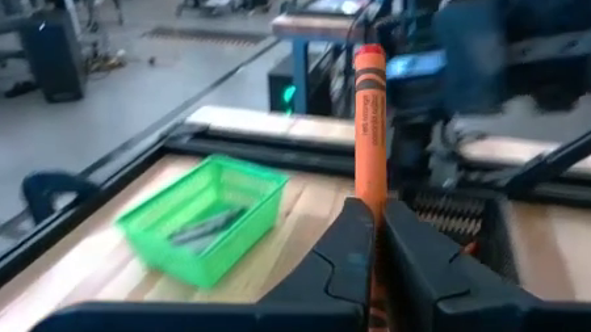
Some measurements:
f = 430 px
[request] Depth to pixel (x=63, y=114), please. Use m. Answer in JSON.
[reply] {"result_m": 3.111}
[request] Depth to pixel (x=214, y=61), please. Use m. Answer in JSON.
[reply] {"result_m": 4.142}
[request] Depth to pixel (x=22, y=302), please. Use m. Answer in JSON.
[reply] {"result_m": 0.425}
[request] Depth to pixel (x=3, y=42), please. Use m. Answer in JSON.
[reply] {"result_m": 3.789}
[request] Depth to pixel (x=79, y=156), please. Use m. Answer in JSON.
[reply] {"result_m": 2.579}
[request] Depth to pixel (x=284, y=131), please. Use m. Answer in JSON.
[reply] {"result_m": 0.703}
